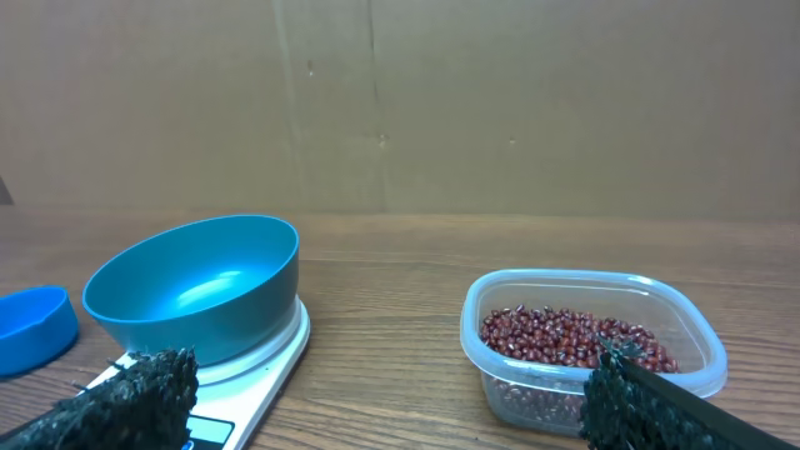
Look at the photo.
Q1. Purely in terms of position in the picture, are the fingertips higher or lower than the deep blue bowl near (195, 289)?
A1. lower

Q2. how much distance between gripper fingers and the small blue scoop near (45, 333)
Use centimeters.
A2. around 43.6 centimeters

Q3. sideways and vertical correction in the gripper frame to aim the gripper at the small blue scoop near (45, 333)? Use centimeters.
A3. left: 32.9 centimeters; down: 17.8 centimeters

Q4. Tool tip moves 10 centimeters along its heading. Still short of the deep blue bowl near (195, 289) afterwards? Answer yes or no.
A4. yes

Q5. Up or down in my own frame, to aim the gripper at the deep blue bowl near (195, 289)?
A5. down

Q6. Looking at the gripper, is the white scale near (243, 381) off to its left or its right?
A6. left

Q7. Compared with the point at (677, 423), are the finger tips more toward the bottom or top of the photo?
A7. top

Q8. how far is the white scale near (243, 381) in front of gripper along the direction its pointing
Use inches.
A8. around 6.4 inches

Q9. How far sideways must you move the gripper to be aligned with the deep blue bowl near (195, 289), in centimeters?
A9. left: 20.2 centimeters

